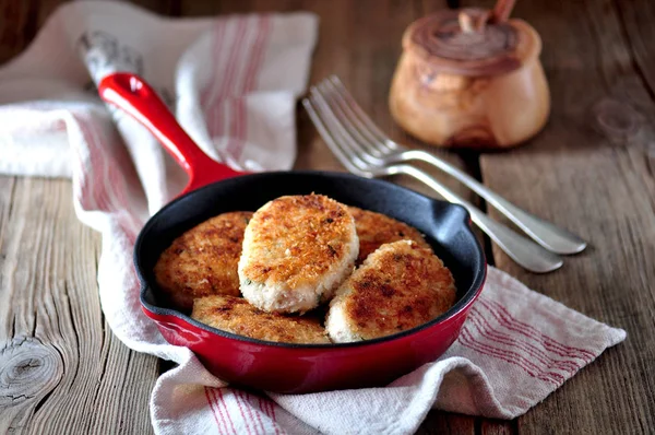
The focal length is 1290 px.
Between the cast iron skillet and the wooden jar lid, the one more in the foreground is the cast iron skillet.
A straight line from the cast iron skillet seen at (252, 195) to the silver fork seen at (404, 154) would be 138mm long.
Lengthwise, the wooden jar lid comes in at around 82mm.
The depth of the fried patty seen at (257, 321) is 569mm.
